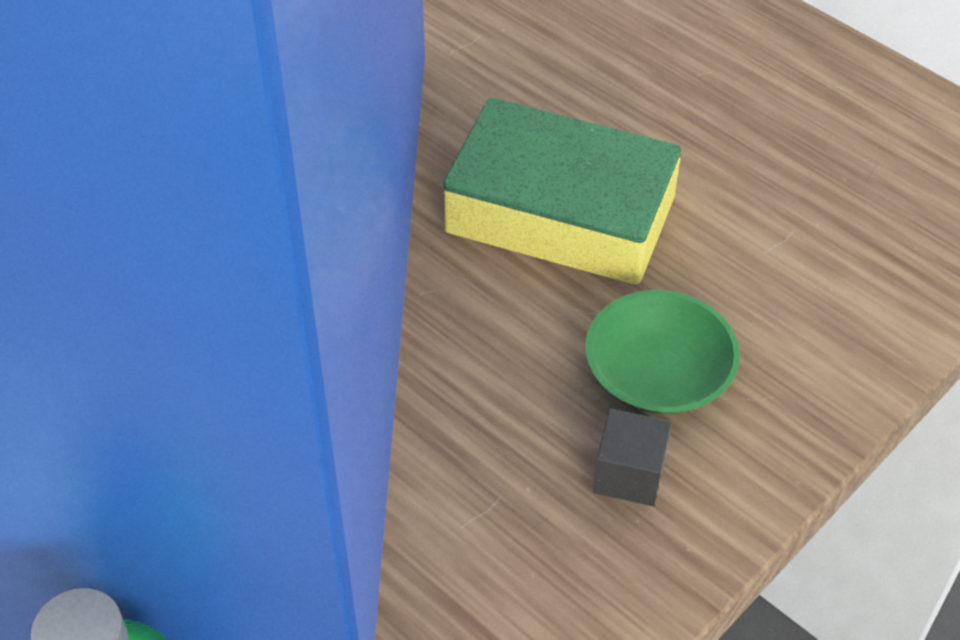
How long would a straight line from the point at (x=137, y=532) to the sponge near (x=561, y=189) be, in cm? Format: JSON
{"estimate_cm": 34.6}
How long would a straight line from the bowl near (x=662, y=351) to the cube near (x=631, y=457) be, in cm? Format: JSON
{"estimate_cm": 9.0}
How long would a straight line from the point at (x=280, y=322) to the point at (x=70, y=558) be, in cm? Format: JSON
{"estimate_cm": 16.8}
How long would a straight line from the point at (x=841, y=296) to the point at (x=620, y=218) be, in cm? Format: JSON
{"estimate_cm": 12.9}
